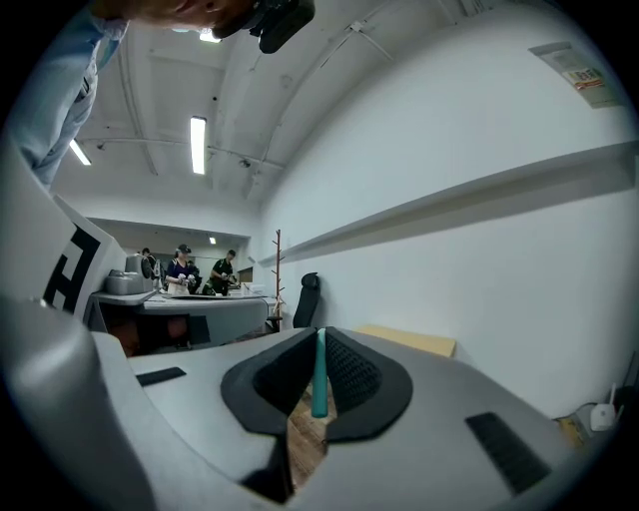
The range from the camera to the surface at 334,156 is 136.3 cm.
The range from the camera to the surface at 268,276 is 290.0 cm.
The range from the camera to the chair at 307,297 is 154.0 cm.
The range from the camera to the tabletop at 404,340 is 69.1 cm.
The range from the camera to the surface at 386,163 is 88.3 cm.
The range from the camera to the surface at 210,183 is 306.0 cm.
